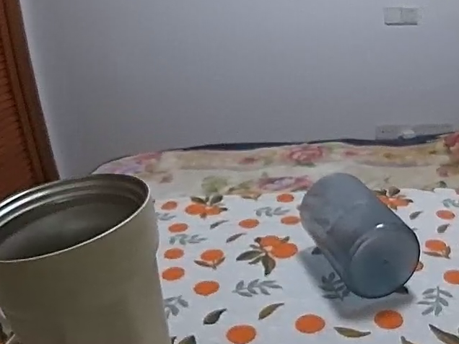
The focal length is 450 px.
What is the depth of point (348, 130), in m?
2.208
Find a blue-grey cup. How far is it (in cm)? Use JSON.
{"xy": [359, 237], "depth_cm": 29.4}
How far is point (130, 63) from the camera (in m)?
2.193
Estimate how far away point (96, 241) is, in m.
0.161
